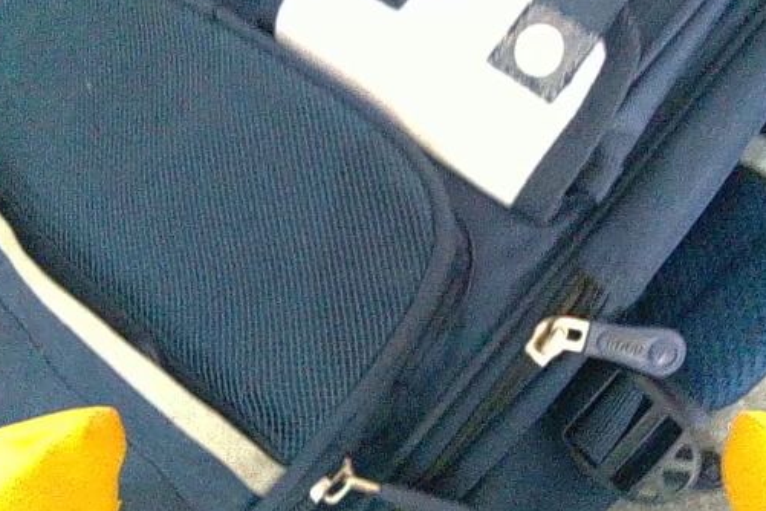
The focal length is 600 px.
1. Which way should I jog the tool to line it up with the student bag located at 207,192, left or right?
left
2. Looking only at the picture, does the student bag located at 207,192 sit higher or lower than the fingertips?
higher
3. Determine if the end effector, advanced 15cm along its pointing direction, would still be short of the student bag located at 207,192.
no
